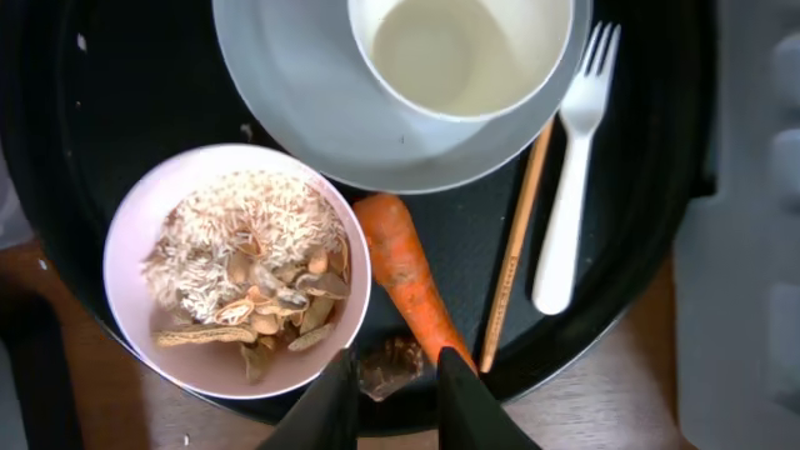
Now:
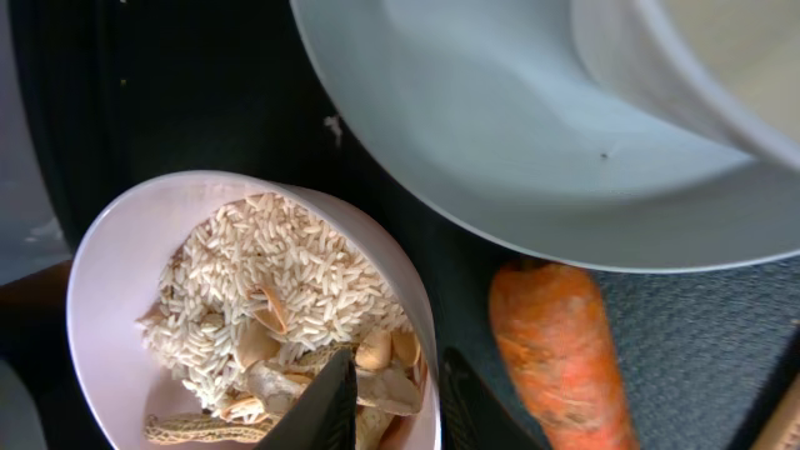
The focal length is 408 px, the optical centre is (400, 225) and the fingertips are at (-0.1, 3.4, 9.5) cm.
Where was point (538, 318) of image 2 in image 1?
[374, 218]
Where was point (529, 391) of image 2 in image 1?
[377, 265]
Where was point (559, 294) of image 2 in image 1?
[384, 205]
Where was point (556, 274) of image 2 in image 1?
[382, 197]
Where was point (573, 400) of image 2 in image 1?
[399, 264]
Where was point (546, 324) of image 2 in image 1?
[379, 220]
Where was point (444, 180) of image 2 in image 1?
[321, 156]
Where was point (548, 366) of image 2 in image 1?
[383, 245]
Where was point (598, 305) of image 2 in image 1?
[405, 210]
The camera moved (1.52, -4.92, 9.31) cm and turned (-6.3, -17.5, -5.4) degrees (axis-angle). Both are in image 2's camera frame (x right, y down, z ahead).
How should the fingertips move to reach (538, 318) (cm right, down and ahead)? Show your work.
Match in image 1: (374, 218)
Lens distortion: small
Corrected for the turn = (374, 218) rotated by (6.3, 17.5, 5.4) degrees = (504, 175)
Shift in y = 175 - 318 = -143 px
Pixels from centre = 175 - 225 = -50 px
Depth = (focal length · move down - pixels from centre · move ahead) / shift = (408 · (-4.92) - (-50) · 9.31) / (-143) = (-2007.36 - (-465.5)) / (-143) = -1541.86 / (-143) = 10.8 cm
Right of the camera = (x - centre x) · depth / focal length = (538 - 400) · 10.8 / 408 = 3.7 cm
Down from the camera = (y - centre y) · depth / focal length = (318 - 225) · 10.8 / 408 = 2.5 cm
From the fingertips = (right, down, depth) - fingertips = (3.7, 2.5, 10.8) - (-0.1, 3.4, 9.5) = (3.8, -0.9, 1.3) cm
Is that point where the fingertips would close? no
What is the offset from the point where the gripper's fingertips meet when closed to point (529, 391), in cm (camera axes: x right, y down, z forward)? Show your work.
Match in image 1: (377, 265)
Lens distortion: small
Corrected for the turn = (377, 265) rotated by (6.3, 17.5, 5.4) degrees = (502, 224)
Shift in y = 224 - 391 = -167 px
Pixels from centre = 224 - 225 = -1 px
Depth = (focal length · move down - pixels from centre · move ahead) / shift = (408 · (-4.92) - (-1) · 9.31) / (-167) = (-2007.36 - (-9.31)) / (-167) = -1998.05 / (-167) = 12.0 cm
Right of the camera = (x - centre x) · depth / focal length = (529 - 400) · 12.0 / 408 = 3.8 cm
Down from the camera = (y - centre y) · depth / focal length = (391 - 225) · 12.0 / 408 = 4.9 cm
From the fingertips = (right, down, depth) - fingertips = (3.8, 4.9, 12.0) - (-0.1, 3.4, 9.5) = (3.9, 1.5, 2.5) cm
Is that point where the fingertips would close? no
